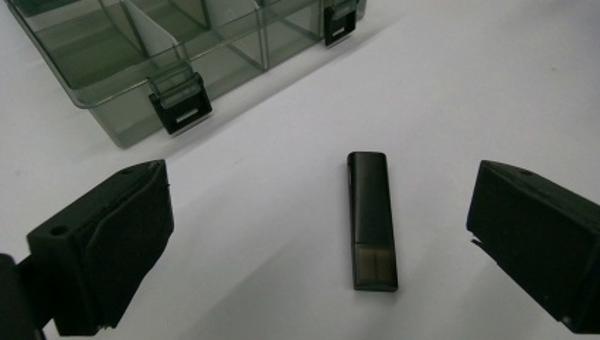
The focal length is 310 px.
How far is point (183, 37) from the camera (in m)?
0.206
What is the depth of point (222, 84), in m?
0.176
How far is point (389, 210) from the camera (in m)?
0.127
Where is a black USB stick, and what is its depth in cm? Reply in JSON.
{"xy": [371, 218], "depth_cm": 12.4}
